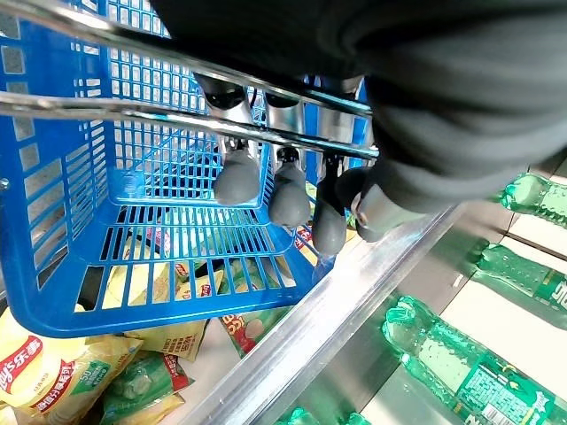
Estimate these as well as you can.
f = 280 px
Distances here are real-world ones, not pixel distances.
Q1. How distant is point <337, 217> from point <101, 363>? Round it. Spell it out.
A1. Fifty centimetres

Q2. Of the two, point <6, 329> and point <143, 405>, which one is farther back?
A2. Point <143, 405>

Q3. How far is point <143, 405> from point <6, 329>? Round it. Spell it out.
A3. Twenty-four centimetres

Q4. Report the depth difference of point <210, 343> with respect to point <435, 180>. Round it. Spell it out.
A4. Fifty centimetres

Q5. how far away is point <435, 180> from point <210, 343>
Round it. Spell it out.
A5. Fifty-nine centimetres

